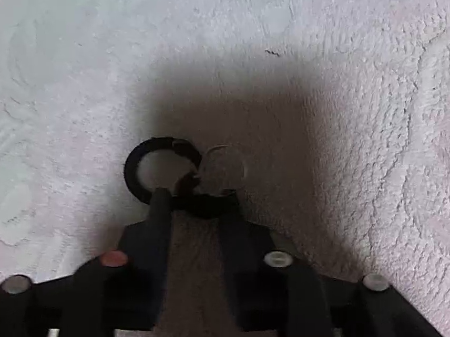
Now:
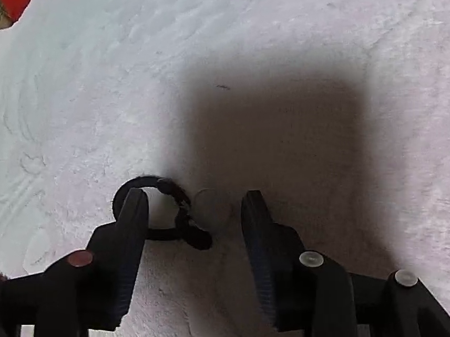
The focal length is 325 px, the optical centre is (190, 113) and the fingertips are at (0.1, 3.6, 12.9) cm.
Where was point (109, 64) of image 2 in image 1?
[132, 14]
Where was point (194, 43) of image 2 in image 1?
[241, 6]
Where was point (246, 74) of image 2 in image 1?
[299, 44]
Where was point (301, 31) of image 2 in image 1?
[360, 14]
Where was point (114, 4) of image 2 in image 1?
out of view
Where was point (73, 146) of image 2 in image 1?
[77, 93]
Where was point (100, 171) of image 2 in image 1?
[107, 125]
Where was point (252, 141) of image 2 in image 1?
[302, 112]
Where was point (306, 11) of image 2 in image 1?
out of view
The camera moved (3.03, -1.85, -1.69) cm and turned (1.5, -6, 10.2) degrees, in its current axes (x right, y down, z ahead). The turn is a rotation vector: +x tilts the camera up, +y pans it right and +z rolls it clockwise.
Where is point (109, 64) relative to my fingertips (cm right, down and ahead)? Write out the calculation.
In image 1: (132, 14)
Lens distortion: small
Without the rotation = (132, 14) rotated by (-1.5, 6, -10.2) degrees = (151, 33)
Parallax in x = 151 - 109 = 42 px
Pixels from centre = 151 - 190 = -39 px
Depth = (focal length * move right - pixels from centre * move ahead) / parallax = (325 * 3.03 - (-39) * (-1.69)) / 42 = (984.75 - 65.91) / 42 = 918.84 / 42 = 21.9 cm
Right of the camera ~ -5.6 cm
Down from the camera ~ -3.4 cm
From the fingertips = (right, down, depth) - fingertips = (-5.6, -3.4, 21.9) - (0.1, 3.6, 12.9) = (-5.7, -7.0, 9.0) cm
Between the fingers? no
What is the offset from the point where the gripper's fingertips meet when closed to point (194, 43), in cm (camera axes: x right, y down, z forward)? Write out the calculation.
In image 1: (241, 6)
Lens distortion: small
Without the rotation = (241, 6) rotated by (-1.5, 6, -10.2) degrees = (256, 3)
Parallax in x = 256 - 194 = 62 px
Pixels from centre = 256 - 190 = 66 px
Depth = (focal length * move right - pixels from centre * move ahead) / parallax = (325 * 3.03 - 66 * (-1.69)) / 62 = (984.75 - (-111.54)) / 62 = 1096.29 / 62 = 17.7 cm
Right of the camera = (x - centre x) * depth / focal length = (194 - 190) * 17.7 / 325 = 0.2 cm
Down from the camera = (y - centre y) * depth / focal length = (43 - 113) * 17.7 / 325 = -3.8 cm
From the fingertips = (right, down, depth) - fingertips = (0.2, -3.8, 17.7) - (0.1, 3.6, 12.9) = (0.1, -7.4, 4.8) cm
Between the fingers? no
